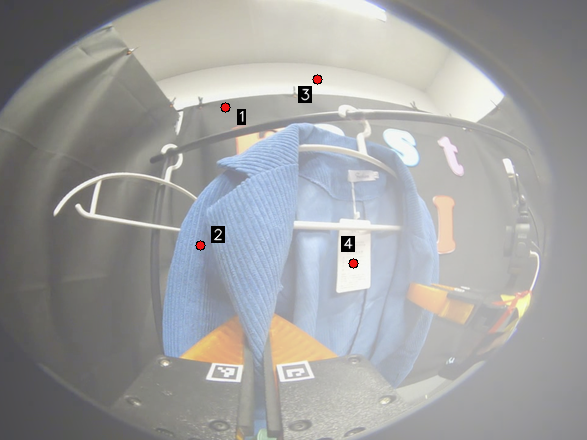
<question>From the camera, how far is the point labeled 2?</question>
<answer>Approximately 4.9 inches.</answer>
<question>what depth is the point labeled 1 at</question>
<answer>Approximately 37.8 inches.</answer>
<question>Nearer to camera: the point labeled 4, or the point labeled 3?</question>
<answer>The point labeled 4.</answer>
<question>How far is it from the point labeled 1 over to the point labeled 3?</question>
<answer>Approximately 28.7 inches.</answer>
